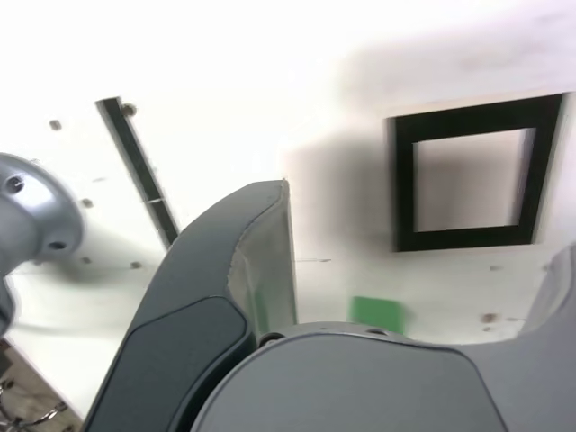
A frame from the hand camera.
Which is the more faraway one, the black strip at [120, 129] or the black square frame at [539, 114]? the black strip
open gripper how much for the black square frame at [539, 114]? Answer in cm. 9.4 cm
